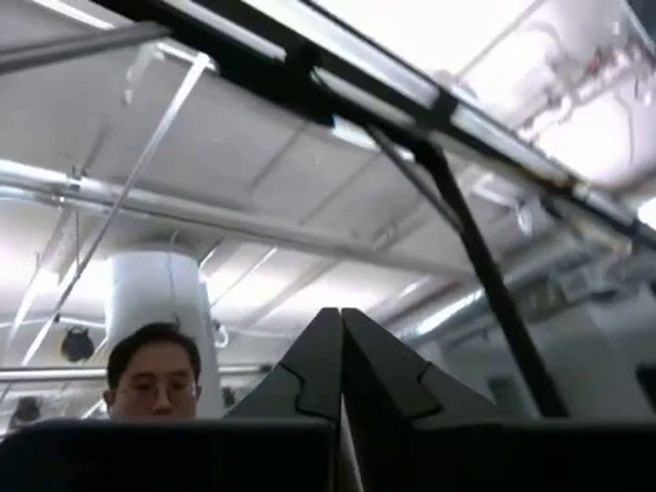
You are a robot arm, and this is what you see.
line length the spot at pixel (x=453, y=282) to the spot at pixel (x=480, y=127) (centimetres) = 293.0
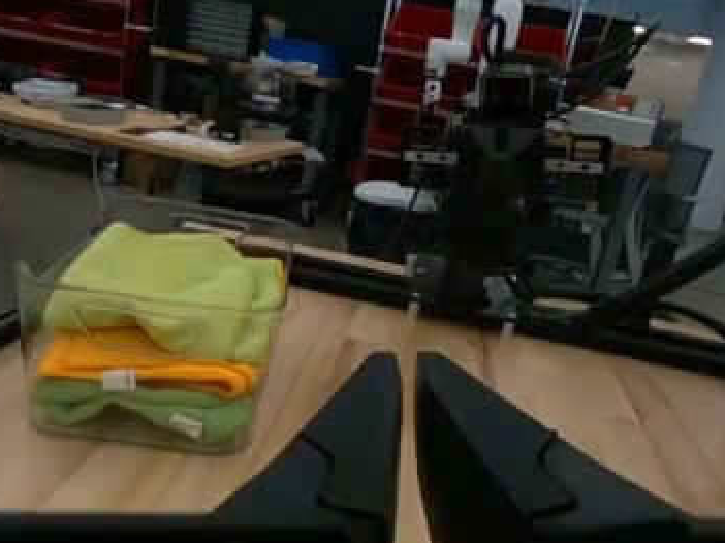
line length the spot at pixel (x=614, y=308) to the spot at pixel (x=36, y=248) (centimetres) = 351.6
